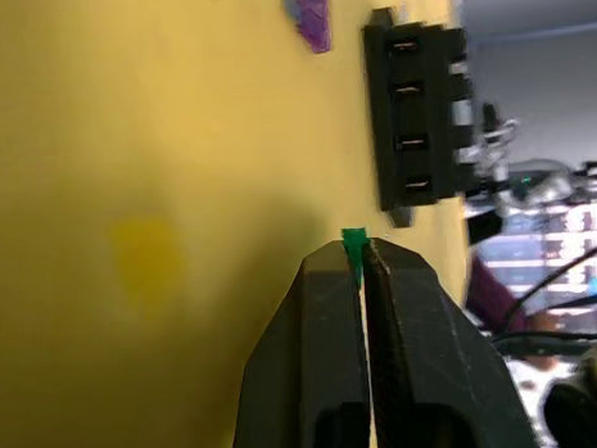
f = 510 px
(1) Is the surface at [109, 226] farther from the camera than the surface at [570, 426]?
Solution: no
(2) Would you say the surface at [63, 145] lies more than 0.1 m from where the camera is?
Solution: no
(3) How far back from the lens is the surface at [203, 184]? Answer in meters.
Solution: 0.082 m
(4) Estimate the distance between the camera and the surface at [573, 383]. Answer in meters.
Solution: 0.395 m
(5) Is the surface at [122, 339] or is the surface at [236, 198] the farther one from the camera?
Solution: the surface at [236, 198]
